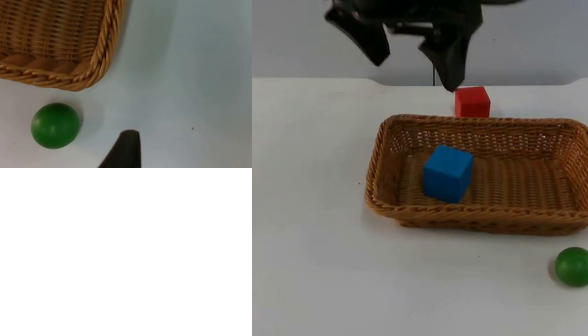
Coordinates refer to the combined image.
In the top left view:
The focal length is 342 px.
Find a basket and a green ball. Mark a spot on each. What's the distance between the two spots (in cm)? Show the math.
Basket: at (114, 7), depth ≈ 31.5 cm
Green ball: at (55, 125), depth ≈ 32.0 cm
Offset across the image ≈ 12.2 cm
Depth offset = 32.0 − 31.5 = 0.5 cm
Total distance = √(offset across the image² + depth offset²) = √(12.2² + 0.5²) = 12.2 cm
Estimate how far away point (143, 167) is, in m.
0.34
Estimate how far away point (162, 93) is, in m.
0.36
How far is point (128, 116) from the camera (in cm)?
35.2
